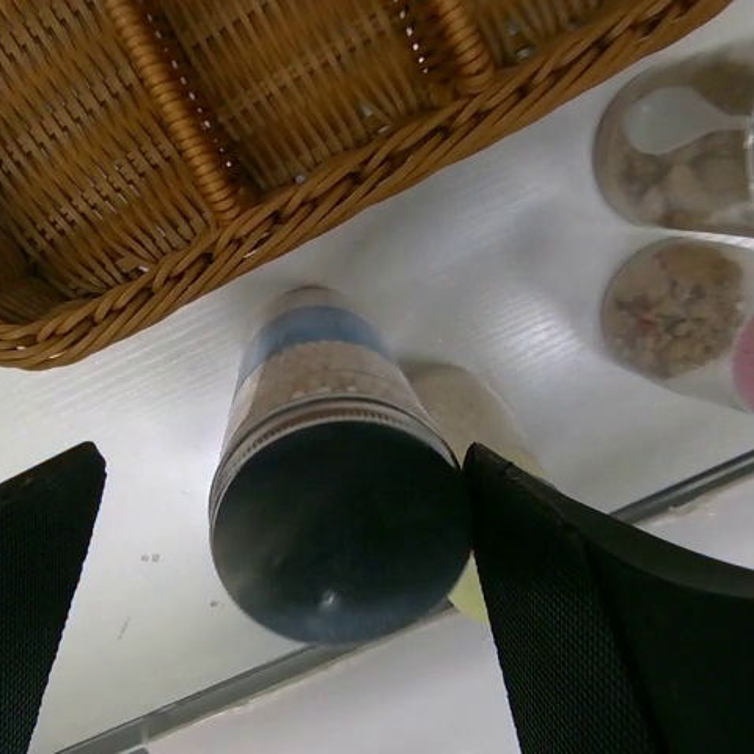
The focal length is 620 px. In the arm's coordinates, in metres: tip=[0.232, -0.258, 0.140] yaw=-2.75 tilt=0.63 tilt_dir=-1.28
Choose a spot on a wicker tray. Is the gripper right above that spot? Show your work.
Wicker tray: at (38, 187)
Where the gripper would land: (278, 451)
Offset right in the image ≈ -0.090 m
Offset up in the image ≈ 0.067 m
Image right, in the arm's axes = (cos(yaw), sin(yaw)) = (cos(-2.75), sin(-2.75)) = (-0.924, -0.382)
Image up, in the arm's axes = (-sin(yaw), cos(yaw)) = (0.382, -0.924)
Move = offset right * image right + offset up * image up = -0.090 * (-0.924, -0.382) + 0.067 * (0.382, -0.924) = (0.109, -0.028) m
Goal = tip + move = (0.232, -0.258) + (0.109, -0.028) = (0.341, -0.286) m
Length of the move = sqrt(0.109^2 + (-0.028)^2) = 0.113 m
Lined up (within 0.02 m)? 0.113 >= 0.02, so no
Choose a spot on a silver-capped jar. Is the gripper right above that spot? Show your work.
Silver-capped jar: at (335, 501)
Where the gripper would land: (278, 451)
Offset right in the image ≈ 0.011 m
Offset up in the image ≈ -0.001 m
Image right, in the arm's axes = (cos(yaw), sin(yaw)) = (cos(-2.75), sin(-2.75)) = (-0.924, -0.382)
Image up, in the arm's axes = (-sin(yaw), cos(yaw)) = (0.382, -0.924)
Move = offset right * image right + offset up * image up = 0.011 * (-0.924, -0.382) + (-0.001) * (0.382, -0.924) = (-0.011, -0.003) m
Goal = tip + move = (0.232, -0.258) + (-0.011, -0.003) = (0.221, -0.261) m
Length of the move = sqrt((-0.011)^2 + (-0.003)^2) = 0.011 m
Lined up (within 0.02 m)? 0.011 < 0.02, so yes
